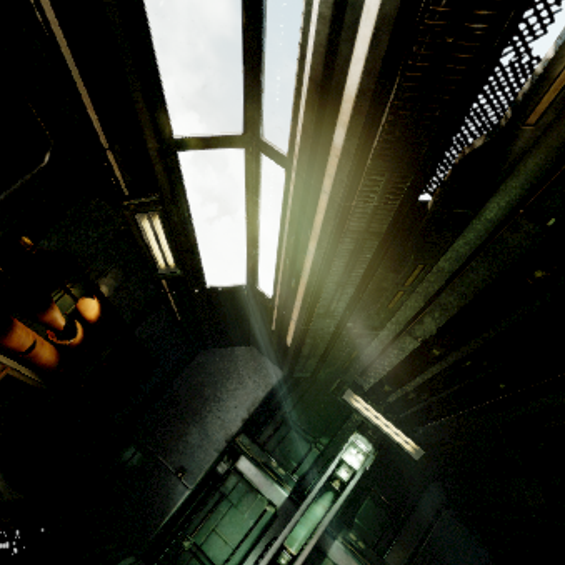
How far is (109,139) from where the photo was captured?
413 cm

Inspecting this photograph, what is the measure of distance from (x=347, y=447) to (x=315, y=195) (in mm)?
6737

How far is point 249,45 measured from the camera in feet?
11.0

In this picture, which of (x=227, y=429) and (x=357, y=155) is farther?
(x=227, y=429)

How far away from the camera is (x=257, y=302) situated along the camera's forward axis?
820cm

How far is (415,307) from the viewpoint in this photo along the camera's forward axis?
6.26 meters

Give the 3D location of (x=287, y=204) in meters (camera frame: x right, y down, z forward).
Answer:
(0.05, -0.73, 4.85)

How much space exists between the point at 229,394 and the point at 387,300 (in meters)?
5.27

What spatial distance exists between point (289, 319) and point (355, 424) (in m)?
3.85

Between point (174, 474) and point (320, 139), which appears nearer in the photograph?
point (320, 139)

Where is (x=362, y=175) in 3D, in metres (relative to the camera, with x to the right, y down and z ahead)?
(0.57, -0.77, 3.77)

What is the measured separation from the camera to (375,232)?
4.65m

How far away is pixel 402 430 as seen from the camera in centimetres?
992

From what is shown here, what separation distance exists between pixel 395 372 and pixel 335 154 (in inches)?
199

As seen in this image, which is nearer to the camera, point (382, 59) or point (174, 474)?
point (382, 59)

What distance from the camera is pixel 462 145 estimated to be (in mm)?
3523

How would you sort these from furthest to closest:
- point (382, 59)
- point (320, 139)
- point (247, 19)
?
point (320, 139) → point (247, 19) → point (382, 59)

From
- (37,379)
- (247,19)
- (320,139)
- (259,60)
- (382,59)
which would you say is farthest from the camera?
(37,379)

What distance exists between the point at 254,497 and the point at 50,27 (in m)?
8.92

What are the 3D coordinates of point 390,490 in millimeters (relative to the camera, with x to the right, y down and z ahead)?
(1955, 3720, 10279)

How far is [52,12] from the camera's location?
2.93 m

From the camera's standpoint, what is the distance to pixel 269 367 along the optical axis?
428 inches

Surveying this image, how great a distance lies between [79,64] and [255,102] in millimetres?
1264
